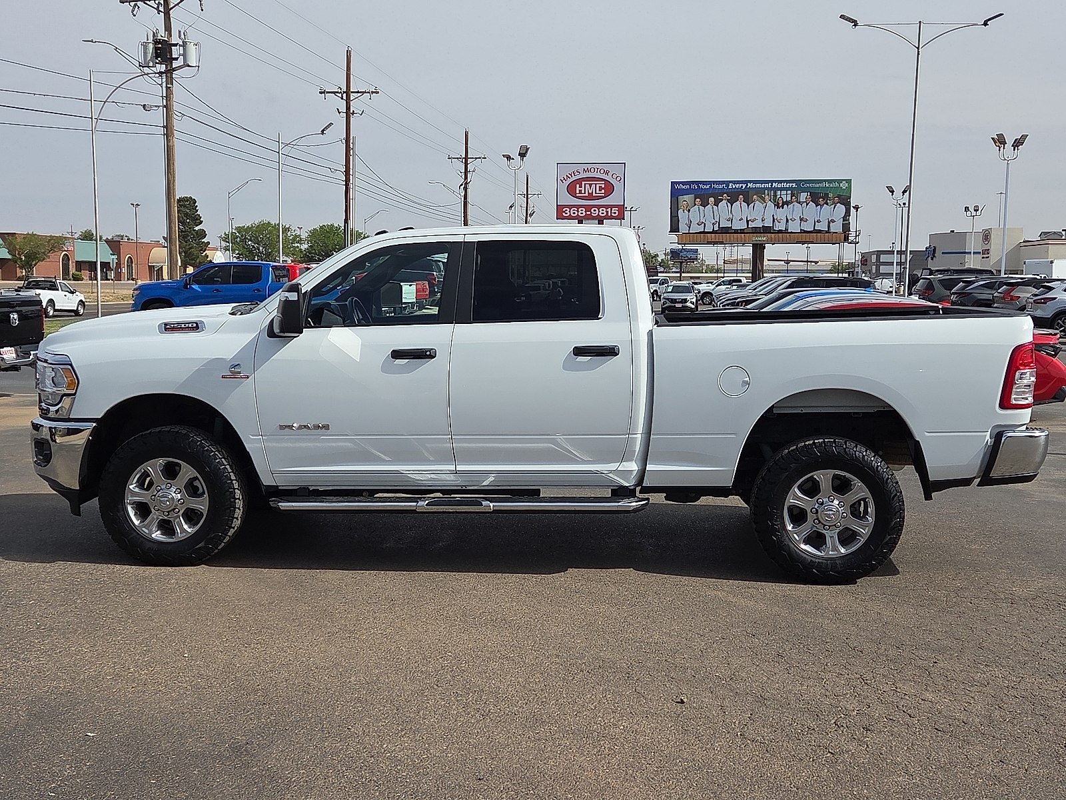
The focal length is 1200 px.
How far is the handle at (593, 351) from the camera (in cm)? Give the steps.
Endpoints: (572, 350), (619, 350)
Physical span ≈ 26.1 cm
Span in pixels = 619 - 572 = 47 px
Distance = focal length * physical span / span in pixels = 1200 * 26.1 / 47 = 666.4 cm
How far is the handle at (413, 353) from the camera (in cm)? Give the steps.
Endpoints: (390, 354), (436, 353)
Physical span ≈ 25.9 cm
Span in pixels = sqrt((436 - 390)^2 + (354 - 353)^2) = 46 px
Distance = focal length * physical span / span in pixels = 1200 * 25.9 / 46 = 675.7 cm
